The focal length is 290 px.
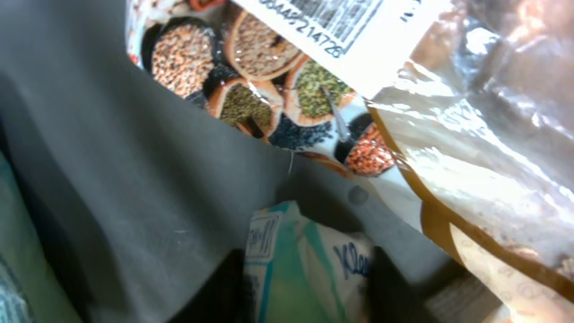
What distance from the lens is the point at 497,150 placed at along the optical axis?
6.6 cm

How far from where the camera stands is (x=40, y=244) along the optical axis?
94 mm

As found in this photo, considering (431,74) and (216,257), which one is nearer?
(431,74)

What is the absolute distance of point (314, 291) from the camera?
6.8 centimetres

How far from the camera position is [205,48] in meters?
0.066

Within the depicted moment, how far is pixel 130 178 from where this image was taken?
3.78 inches

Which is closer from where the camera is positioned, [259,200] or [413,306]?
[413,306]

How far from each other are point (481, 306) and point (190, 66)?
10.4 cm

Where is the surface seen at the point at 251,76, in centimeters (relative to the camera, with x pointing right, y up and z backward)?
(-0.8, 1.9, -6.5)

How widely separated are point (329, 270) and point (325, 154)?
28 millimetres

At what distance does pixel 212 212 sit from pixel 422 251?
7.6cm

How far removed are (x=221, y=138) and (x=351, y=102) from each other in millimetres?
46

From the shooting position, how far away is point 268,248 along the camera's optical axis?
74 millimetres

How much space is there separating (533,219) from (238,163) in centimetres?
8.1

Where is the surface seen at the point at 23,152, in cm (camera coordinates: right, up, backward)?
(-8.5, 0.3, -9.3)

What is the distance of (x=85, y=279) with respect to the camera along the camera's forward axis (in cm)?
10.4

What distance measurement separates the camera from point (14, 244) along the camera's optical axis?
0.278ft

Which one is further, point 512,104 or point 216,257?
point 216,257

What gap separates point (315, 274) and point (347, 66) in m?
0.048

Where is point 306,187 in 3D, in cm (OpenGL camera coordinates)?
(0.6, -0.9, -9.8)

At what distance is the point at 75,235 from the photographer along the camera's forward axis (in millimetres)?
101
